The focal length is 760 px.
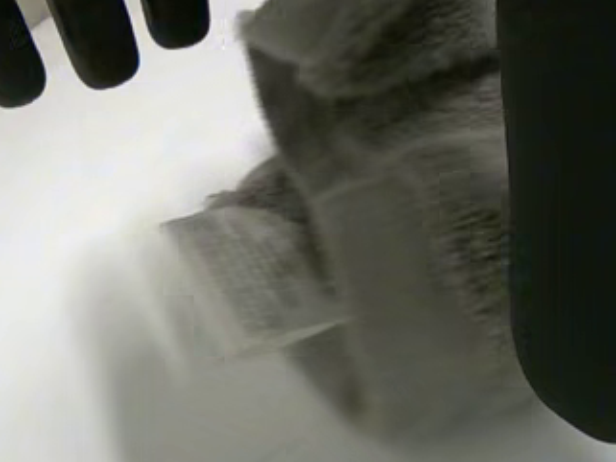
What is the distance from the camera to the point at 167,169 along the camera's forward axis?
0.31 m

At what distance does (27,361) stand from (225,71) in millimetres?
173

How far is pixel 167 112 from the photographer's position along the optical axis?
1.170 ft

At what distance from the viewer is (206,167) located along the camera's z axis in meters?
0.30

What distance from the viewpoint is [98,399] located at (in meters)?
0.22

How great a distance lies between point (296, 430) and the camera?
185mm

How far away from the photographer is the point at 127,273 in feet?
0.87

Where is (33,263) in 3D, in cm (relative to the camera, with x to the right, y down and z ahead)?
(-11.2, 1.3, 30.3)

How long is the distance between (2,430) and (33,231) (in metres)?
0.11

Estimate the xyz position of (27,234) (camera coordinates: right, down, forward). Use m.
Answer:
(-0.122, 0.002, 0.326)

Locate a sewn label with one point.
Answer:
[250,290]

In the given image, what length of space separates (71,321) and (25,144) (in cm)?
18.9

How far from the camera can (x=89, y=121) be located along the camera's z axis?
0.39 meters

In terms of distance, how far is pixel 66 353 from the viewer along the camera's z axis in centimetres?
24.8

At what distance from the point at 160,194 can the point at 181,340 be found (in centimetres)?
8.8
